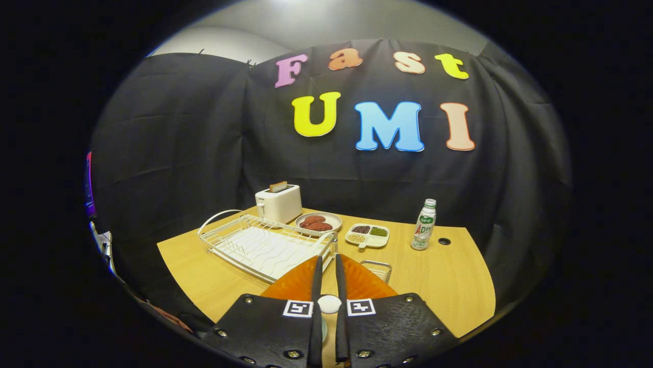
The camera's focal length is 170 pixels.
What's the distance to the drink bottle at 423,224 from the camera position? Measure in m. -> About 0.435 m
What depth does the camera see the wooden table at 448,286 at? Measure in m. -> About 0.270 m
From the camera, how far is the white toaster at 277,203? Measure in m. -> About 0.636 m
